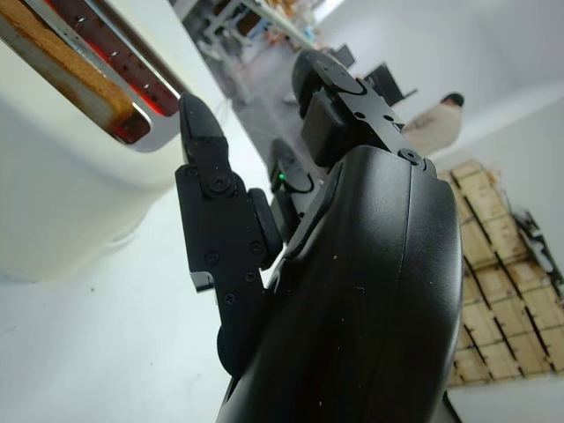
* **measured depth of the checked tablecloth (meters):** not in this picture
* **the toast distance from viewpoint (meters):** 0.11
* **camera-to-point <226, 265> distance (meters):** 0.07
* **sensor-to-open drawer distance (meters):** not found
